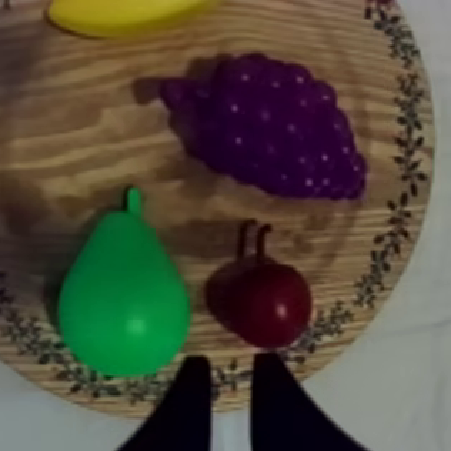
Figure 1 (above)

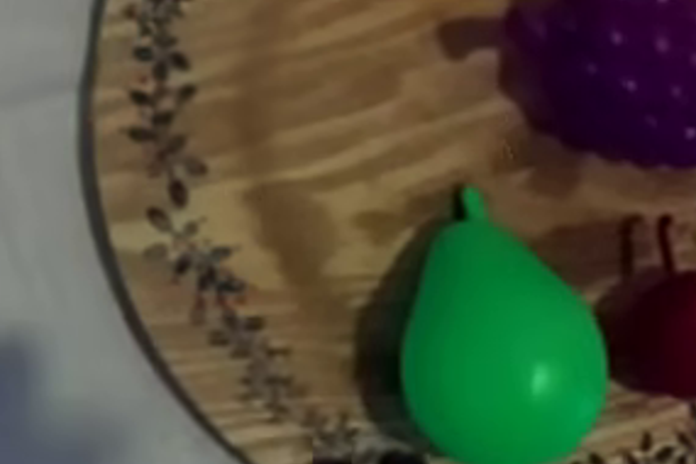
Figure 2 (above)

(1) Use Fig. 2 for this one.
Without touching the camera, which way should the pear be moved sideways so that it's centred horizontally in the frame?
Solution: left
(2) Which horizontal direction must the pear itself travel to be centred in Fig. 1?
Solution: right
